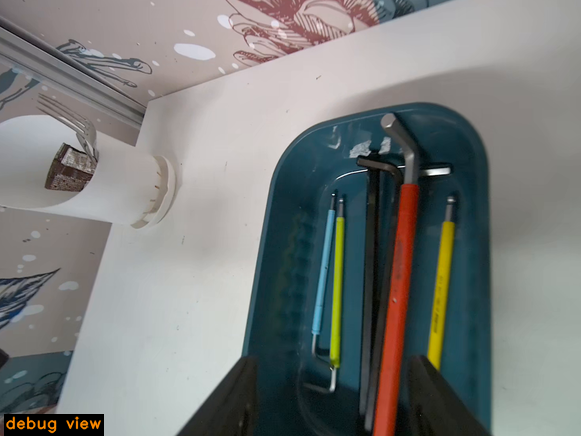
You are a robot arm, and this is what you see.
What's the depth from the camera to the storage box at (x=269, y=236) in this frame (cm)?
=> 21.9
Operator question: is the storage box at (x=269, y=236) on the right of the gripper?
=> No.
